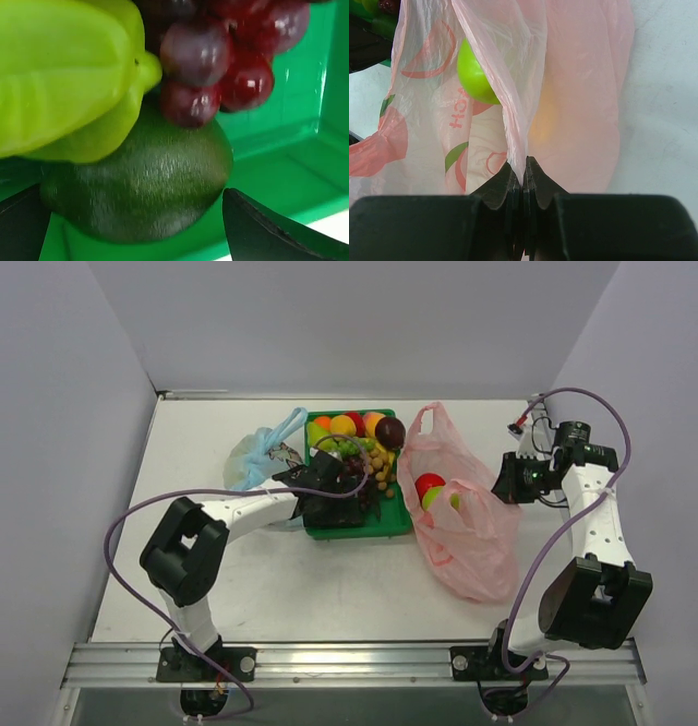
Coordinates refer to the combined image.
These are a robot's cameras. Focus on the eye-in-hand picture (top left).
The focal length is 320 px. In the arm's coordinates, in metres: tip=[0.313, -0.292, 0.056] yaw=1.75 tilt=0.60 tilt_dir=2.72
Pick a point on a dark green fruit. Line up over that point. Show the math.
Dark green fruit: pixel (140, 184)
Spot straight below the gripper: (135, 193)
Offset right in the picture: about -0.008 m
Offset up in the picture: about 0.020 m
Picture right, in the arm's axes = (cos(yaw), sin(yaw)) = (cos(1.75), sin(1.75)) = (-0.178, 0.984)
Picture up, in the arm's axes = (-sin(yaw), cos(yaw)) = (-0.984, -0.178)
Move = offset right * picture right + offset up * picture up = -0.008 * (-0.178, 0.984) + 0.020 * (-0.984, -0.178) = (-0.018, -0.011) m
New position = tip + move = (0.313, -0.292) + (-0.018, -0.011) = (0.295, -0.303) m
Distance to move = sqrt((-0.018)^2 + (-0.011)^2) = 0.021 m
Lined up before the move (within 0.02 m)? 0.021 >= 0.02, so no
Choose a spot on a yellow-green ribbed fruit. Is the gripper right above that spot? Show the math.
Yellow-green ribbed fruit: pixel (34, 72)
Spot straight below the gripper: (135, 193)
Offset right in the picture: about -0.039 m
Offset up in the picture: about 0.062 m
Picture right, in the arm's axes = (cos(yaw), sin(yaw)) = (cos(1.75), sin(1.75)) = (-0.178, 0.984)
Picture up, in the arm's axes = (-sin(yaw), cos(yaw)) = (-0.984, -0.178)
Move = offset right * picture right + offset up * picture up = -0.039 * (-0.178, 0.984) + 0.062 * (-0.984, -0.178) = (-0.054, -0.049) m
New position = tip + move = (0.313, -0.292) + (-0.054, -0.049) = (0.259, -0.341) m
Distance to move = sqrt((-0.054)^2 + (-0.049)^2) = 0.073 m
Lined up (within 0.02 m)? 0.073 >= 0.02, so no
